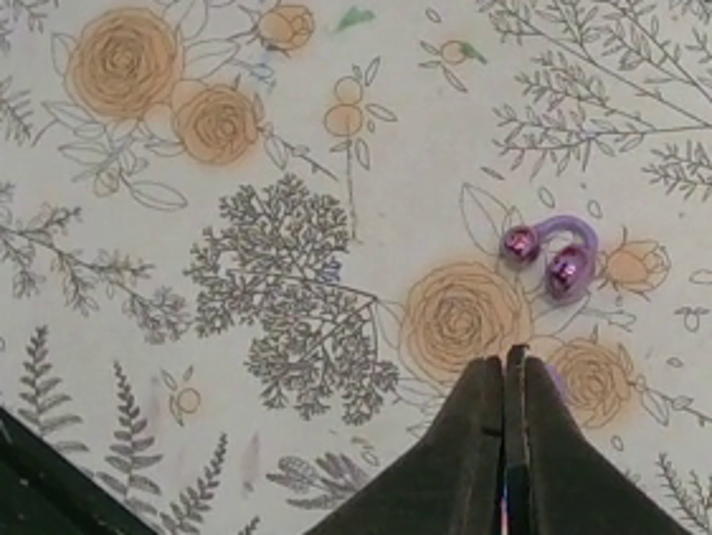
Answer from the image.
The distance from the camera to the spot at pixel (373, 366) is 314 millimetres.
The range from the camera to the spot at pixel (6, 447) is 344 millimetres.
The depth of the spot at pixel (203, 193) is 337 millimetres.
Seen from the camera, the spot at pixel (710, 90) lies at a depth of 299 millimetres.
